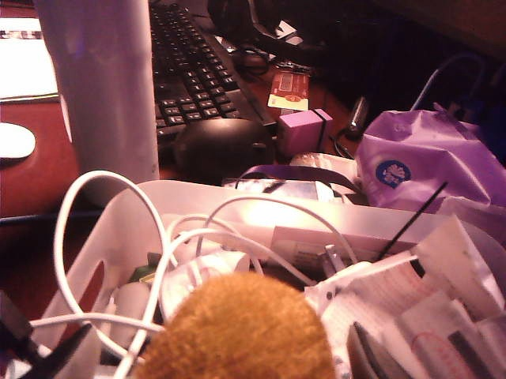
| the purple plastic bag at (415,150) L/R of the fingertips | right |
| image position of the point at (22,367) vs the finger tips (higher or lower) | lower |
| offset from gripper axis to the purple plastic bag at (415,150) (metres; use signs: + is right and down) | [0.127, 0.040] |
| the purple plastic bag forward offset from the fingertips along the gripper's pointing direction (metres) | 0.195 |
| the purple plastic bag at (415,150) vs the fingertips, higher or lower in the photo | higher |
